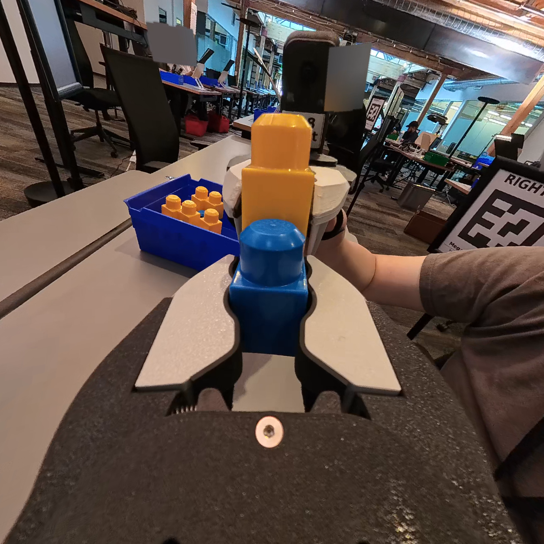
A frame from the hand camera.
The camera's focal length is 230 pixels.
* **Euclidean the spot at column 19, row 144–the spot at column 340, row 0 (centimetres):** 565.2
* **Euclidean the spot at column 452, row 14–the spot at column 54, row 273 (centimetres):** 641.7
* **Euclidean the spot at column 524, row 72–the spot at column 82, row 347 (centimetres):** 755.5
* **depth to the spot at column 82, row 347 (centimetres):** 28.4
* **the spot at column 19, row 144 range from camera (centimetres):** 225.2
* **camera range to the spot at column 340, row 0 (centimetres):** 421.2
